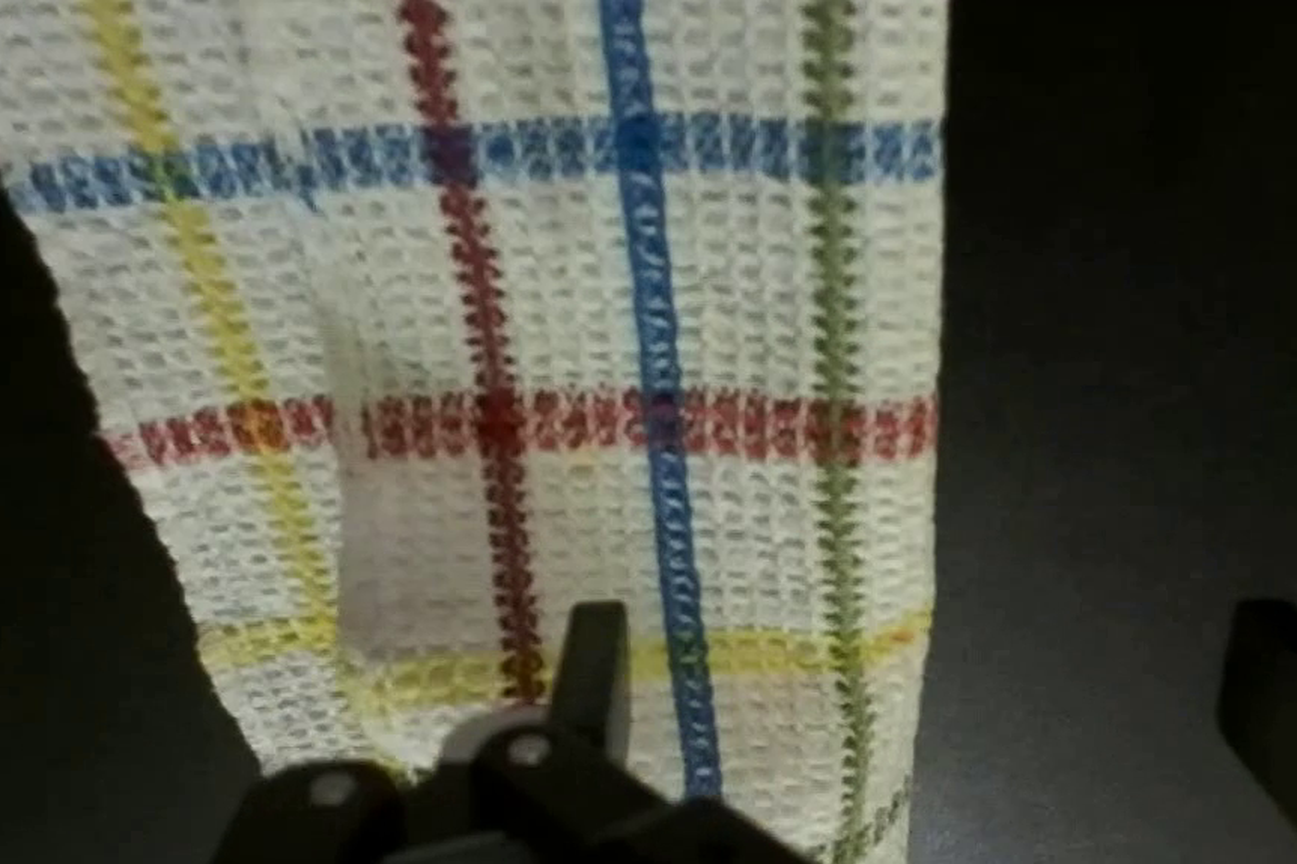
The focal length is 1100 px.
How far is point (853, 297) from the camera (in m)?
0.17
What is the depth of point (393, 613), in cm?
19.2
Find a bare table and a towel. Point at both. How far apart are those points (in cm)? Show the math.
Bare table: pixel (1187, 377), depth ≈ 19.3 cm
Towel: pixel (738, 303), depth ≈ 17.3 cm
Difference across the image ≈ 7.9 cm
Depth difference = 19.3 − 17.3 = 2.0 cm
Distance = √(difference across the image² + depth difference²) = √(7.9² + 2.0²) = 8.1 cm
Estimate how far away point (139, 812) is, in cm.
23.5
